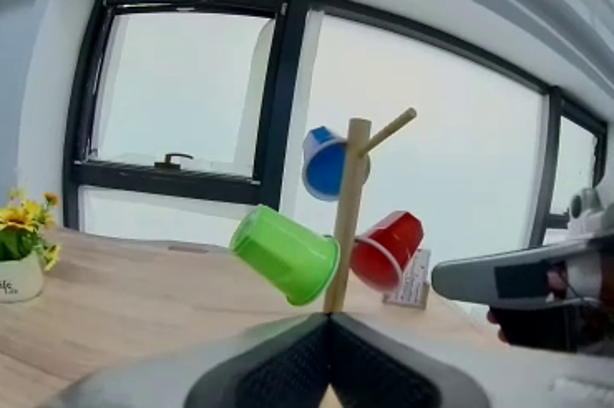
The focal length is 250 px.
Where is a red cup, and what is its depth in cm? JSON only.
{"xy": [382, 254], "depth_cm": 22.7}
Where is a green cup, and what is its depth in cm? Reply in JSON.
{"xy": [292, 257], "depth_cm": 19.7}
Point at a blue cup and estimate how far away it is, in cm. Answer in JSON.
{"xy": [322, 148], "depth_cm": 24.6}
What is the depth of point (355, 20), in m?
1.03
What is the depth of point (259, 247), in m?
0.19
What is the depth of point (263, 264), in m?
0.19
